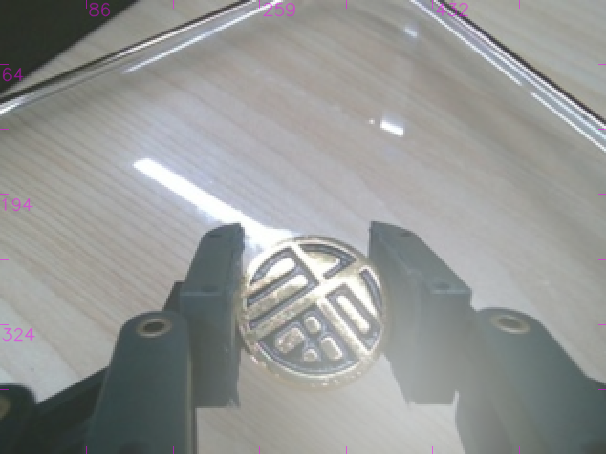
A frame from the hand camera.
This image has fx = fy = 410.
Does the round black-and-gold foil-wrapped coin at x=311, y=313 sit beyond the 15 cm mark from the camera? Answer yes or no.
no
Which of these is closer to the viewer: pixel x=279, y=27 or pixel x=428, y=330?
pixel x=428, y=330
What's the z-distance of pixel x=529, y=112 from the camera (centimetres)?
18
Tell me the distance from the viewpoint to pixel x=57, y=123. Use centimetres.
15
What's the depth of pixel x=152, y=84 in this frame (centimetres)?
16
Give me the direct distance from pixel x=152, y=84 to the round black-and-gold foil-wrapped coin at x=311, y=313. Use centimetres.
13
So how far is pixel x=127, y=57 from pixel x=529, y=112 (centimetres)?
17
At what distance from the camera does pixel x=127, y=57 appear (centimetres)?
16
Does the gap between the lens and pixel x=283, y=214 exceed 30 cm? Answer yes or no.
no
